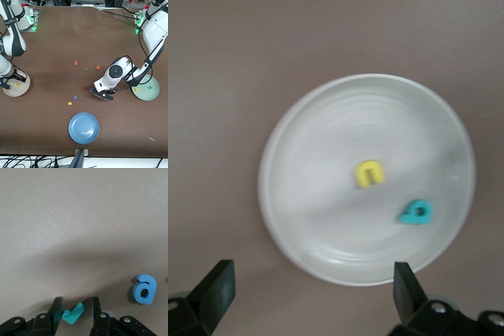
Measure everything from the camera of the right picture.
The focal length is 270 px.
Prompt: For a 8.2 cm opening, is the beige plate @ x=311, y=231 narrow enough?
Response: No.

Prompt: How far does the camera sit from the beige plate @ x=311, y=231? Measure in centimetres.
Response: ~26.6 cm.

